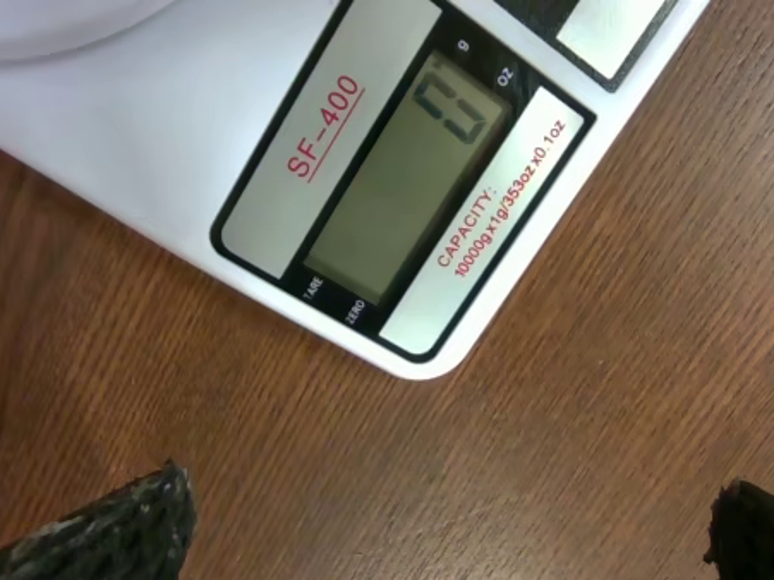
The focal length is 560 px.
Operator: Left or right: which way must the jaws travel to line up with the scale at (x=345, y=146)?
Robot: left
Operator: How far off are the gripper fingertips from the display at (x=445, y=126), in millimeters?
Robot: 75
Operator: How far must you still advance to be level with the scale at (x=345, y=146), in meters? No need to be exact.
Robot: 0.05
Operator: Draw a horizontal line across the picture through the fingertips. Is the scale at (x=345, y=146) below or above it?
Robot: above
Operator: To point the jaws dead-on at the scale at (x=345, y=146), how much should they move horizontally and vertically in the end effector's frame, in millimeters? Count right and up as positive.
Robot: -23, 52
